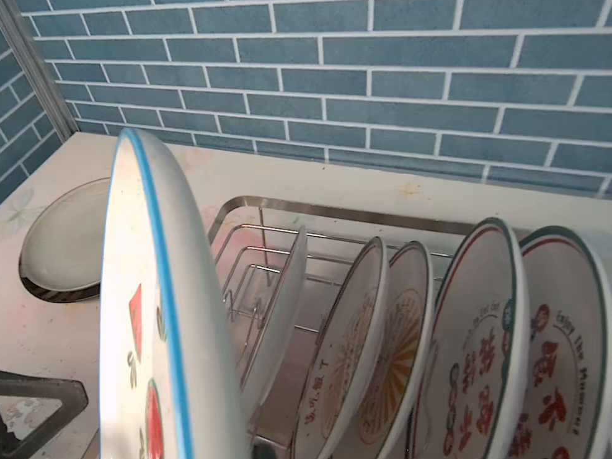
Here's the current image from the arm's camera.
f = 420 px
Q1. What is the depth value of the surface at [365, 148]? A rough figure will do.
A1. 65cm.

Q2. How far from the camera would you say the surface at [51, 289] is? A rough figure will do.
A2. 49cm.

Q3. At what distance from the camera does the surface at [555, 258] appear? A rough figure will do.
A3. 29cm.

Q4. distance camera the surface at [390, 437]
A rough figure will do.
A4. 25cm.

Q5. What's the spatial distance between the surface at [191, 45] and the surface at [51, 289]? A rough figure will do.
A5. 39cm.

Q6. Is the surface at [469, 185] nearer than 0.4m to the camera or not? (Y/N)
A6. N.

